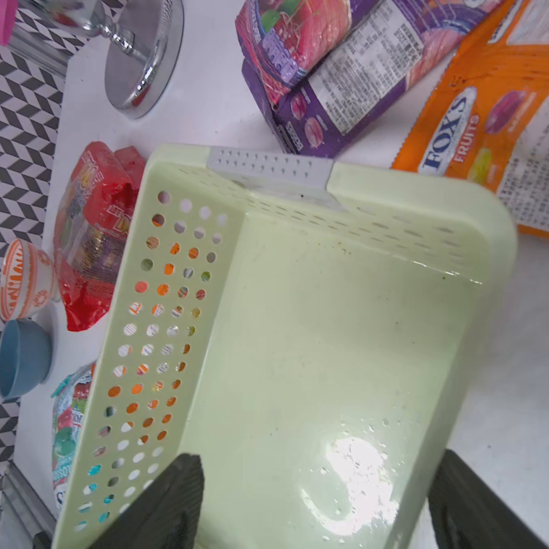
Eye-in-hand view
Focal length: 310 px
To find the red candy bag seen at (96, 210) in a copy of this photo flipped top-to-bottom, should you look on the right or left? left
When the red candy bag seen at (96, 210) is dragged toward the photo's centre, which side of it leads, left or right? right
